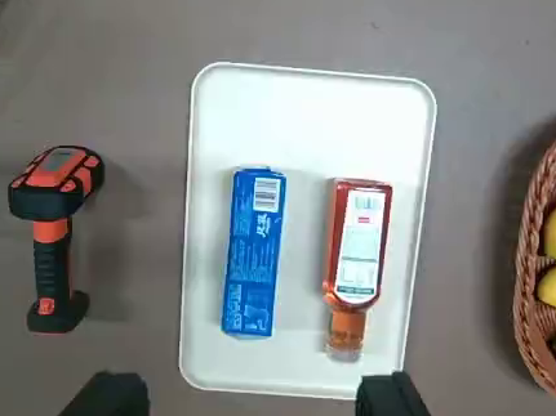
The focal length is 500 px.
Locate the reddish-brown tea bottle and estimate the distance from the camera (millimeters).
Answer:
(359, 255), 513 millimeters

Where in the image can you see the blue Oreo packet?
(253, 250)

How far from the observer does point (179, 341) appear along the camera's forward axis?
589 millimetres

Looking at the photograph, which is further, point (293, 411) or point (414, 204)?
point (293, 411)

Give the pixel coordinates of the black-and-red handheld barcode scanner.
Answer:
[56,236]

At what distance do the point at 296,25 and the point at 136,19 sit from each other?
170 mm

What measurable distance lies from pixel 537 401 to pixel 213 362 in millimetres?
402

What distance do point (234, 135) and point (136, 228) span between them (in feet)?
0.507

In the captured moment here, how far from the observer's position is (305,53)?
542mm

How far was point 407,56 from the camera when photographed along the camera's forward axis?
0.541 m

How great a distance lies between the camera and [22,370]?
0.598 meters

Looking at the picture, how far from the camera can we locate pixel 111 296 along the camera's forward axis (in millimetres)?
584

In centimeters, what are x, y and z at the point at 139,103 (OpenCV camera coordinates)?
(-15.1, -11.4, 55.1)

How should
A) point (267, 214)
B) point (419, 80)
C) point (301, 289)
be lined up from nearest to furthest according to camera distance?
point (267, 214) → point (419, 80) → point (301, 289)

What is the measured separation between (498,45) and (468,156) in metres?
0.122

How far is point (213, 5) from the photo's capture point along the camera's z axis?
53.6 centimetres

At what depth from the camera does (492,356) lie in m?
0.592

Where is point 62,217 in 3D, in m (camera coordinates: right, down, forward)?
(-0.208, 0.009, 0.484)

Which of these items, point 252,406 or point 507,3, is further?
point 252,406

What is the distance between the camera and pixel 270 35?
0.539 metres

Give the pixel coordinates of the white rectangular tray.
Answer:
(302, 358)
